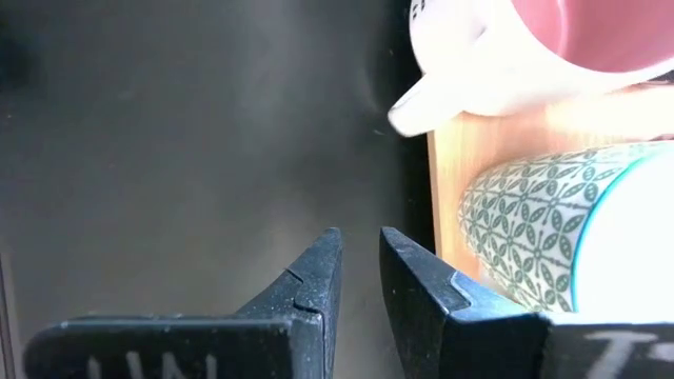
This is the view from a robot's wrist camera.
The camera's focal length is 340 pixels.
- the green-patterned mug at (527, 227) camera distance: 135 mm
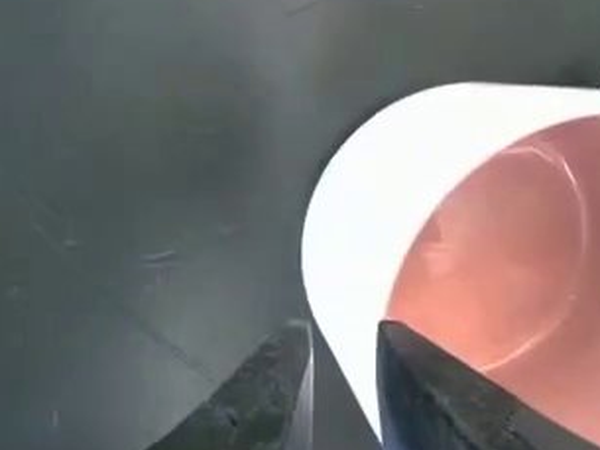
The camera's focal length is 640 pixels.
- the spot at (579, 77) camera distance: 205 mm
